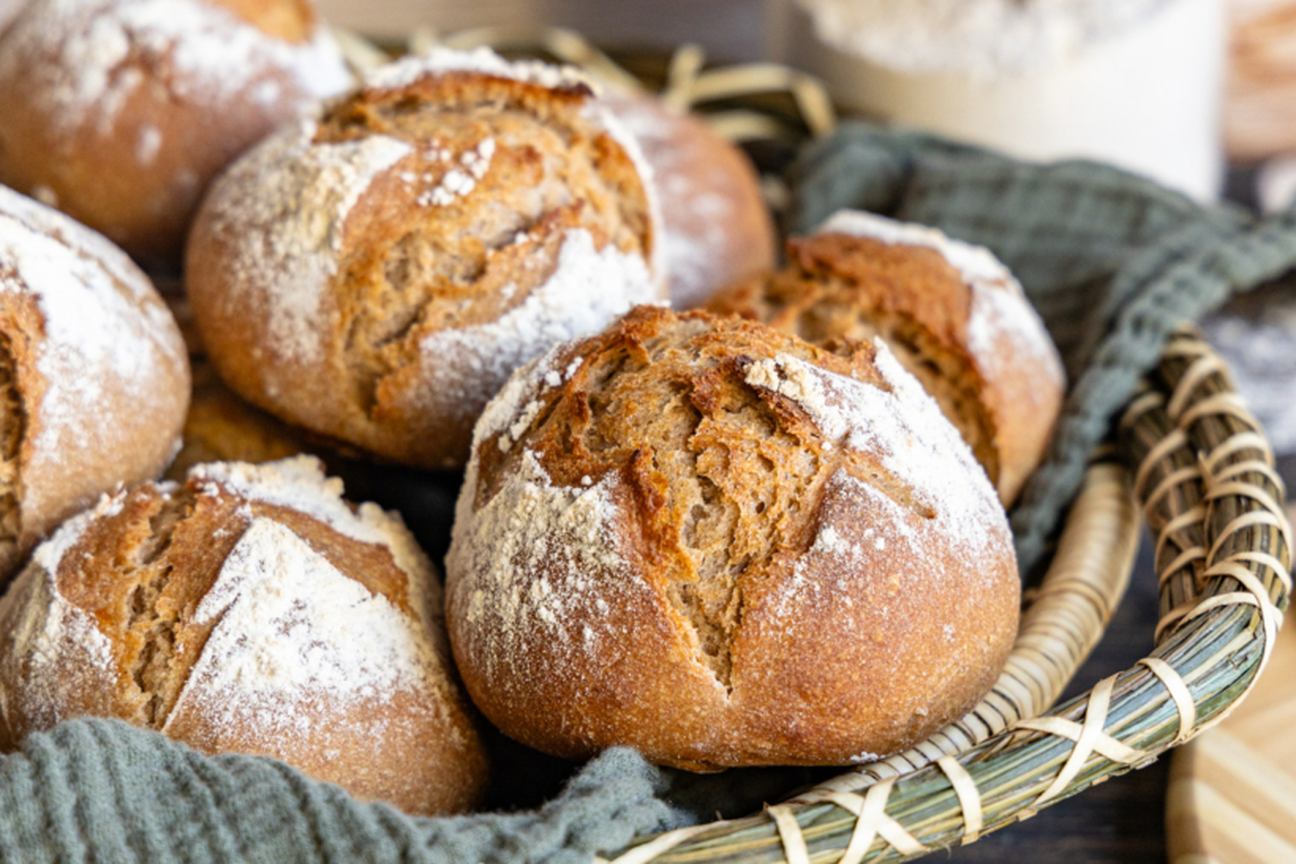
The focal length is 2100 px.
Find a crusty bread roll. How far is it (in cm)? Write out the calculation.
Position in the image: (723, 552)
Opposite edges: (457, 529), (1017, 578)
Apparent size = √((1017 - 457)² + (578 - 529)²) = 562 px
Physical size ≈ 9.2 cm
Depth = focal length × physical size / apparent size = 2100 × 9.2 / 562 = 34.4 cm
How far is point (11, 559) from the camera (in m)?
0.376
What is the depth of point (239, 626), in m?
0.348
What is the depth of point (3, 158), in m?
0.435
